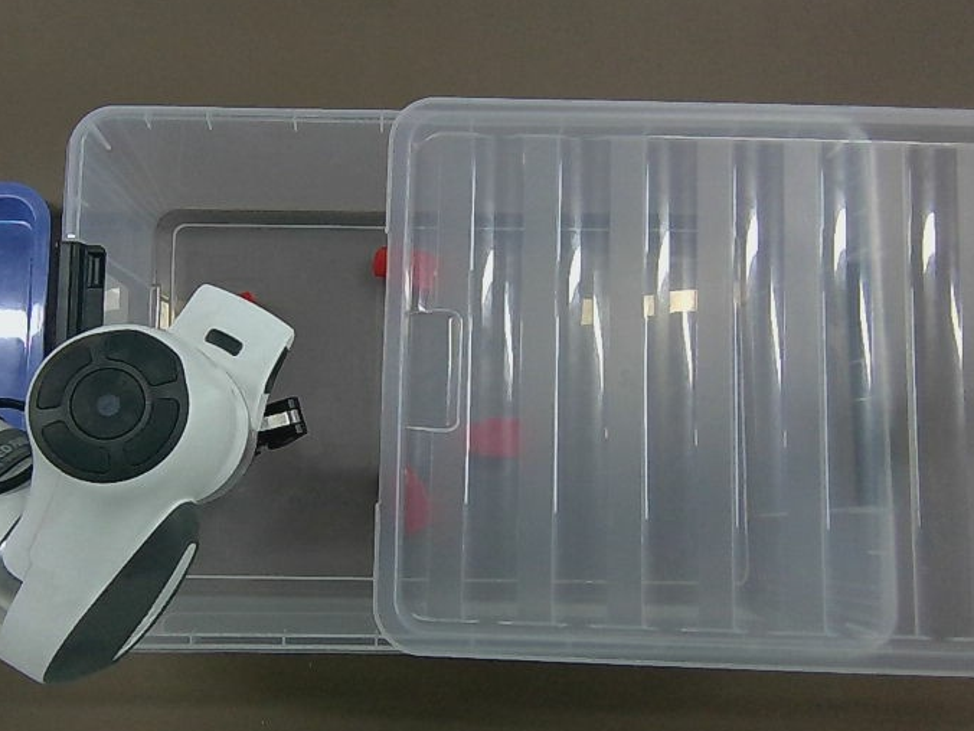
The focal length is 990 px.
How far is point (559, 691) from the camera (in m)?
0.83
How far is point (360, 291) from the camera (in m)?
0.86
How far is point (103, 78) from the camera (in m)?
0.89
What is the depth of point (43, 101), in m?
0.89
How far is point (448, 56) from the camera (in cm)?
88.9
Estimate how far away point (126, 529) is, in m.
0.46
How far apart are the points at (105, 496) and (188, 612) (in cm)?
42.3
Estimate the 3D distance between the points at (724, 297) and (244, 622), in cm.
46.4
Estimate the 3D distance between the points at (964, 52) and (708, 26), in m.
0.23
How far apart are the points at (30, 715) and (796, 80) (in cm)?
86.9
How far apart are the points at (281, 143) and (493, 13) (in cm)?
22.5
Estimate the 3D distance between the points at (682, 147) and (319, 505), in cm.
40.4
